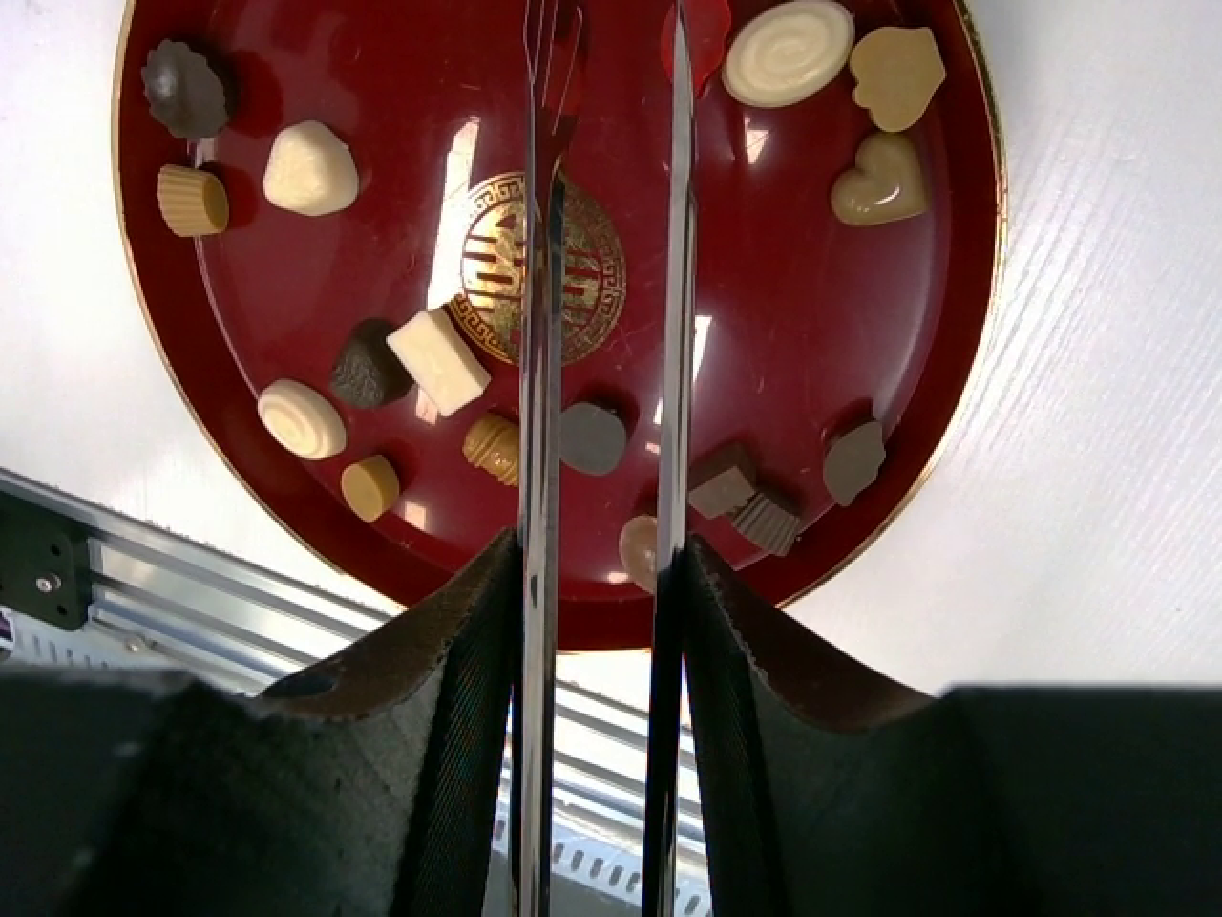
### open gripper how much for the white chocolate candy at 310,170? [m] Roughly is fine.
0.03 meters

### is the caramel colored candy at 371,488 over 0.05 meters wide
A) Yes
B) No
B

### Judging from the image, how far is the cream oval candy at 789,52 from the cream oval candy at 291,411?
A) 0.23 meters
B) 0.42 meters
A

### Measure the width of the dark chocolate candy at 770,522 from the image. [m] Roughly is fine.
0.02 meters

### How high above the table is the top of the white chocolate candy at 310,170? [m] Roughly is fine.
0.02 meters

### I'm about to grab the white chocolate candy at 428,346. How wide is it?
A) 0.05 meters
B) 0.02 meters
B

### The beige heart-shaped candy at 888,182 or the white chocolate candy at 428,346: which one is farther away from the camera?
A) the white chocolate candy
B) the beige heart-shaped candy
A

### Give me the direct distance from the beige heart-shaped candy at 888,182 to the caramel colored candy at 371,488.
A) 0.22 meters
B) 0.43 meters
A

